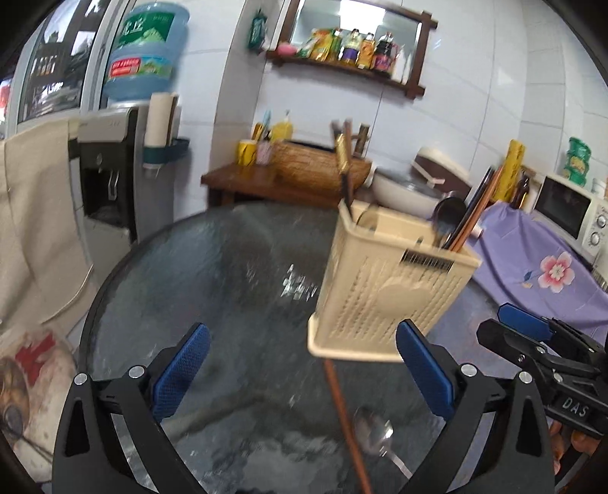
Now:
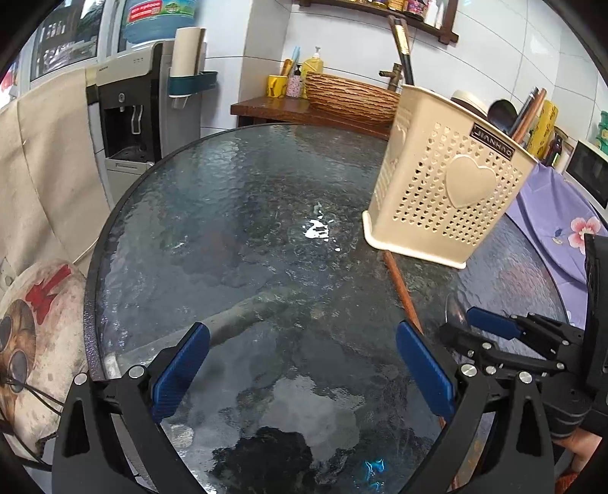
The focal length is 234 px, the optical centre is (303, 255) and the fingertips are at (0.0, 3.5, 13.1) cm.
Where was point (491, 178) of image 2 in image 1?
[425, 292]
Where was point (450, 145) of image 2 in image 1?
[381, 272]
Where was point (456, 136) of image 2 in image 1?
[387, 263]
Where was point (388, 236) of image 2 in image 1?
[327, 346]
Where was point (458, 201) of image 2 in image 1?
[392, 313]
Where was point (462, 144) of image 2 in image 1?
[393, 269]
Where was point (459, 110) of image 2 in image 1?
[387, 245]
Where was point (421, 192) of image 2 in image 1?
[355, 311]
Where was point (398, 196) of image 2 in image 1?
[333, 316]
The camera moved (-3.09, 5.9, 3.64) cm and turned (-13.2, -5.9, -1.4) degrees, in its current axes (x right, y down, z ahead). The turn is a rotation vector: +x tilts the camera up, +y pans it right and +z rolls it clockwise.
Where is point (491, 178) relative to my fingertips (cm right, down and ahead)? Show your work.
In image 1: (425, 292)
Lens distortion: too large to triangulate
Estimated depth ~ 14.5 cm
Right of the camera ~ 16.3 cm
Down from the camera ~ -6.7 cm
Offset = (right, down, depth) - fingertips = (16.3, -6.7, 14.5) - (0.0, 3.5, 13.1) = (16.3, -10.2, 1.4) cm
If I closed now, would that point be between the fingertips? no
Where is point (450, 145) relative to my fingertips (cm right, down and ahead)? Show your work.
In image 1: (381, 272)
Lens distortion: too large to triangulate
Estimated depth ~ 13.8 cm
Right of the camera ~ 11.3 cm
Down from the camera ~ -8.4 cm
Offset = (right, down, depth) - fingertips = (11.3, -8.4, 13.8) - (0.0, 3.5, 13.1) = (11.3, -11.9, 0.7) cm
If I closed now, would that point be between the fingertips? no
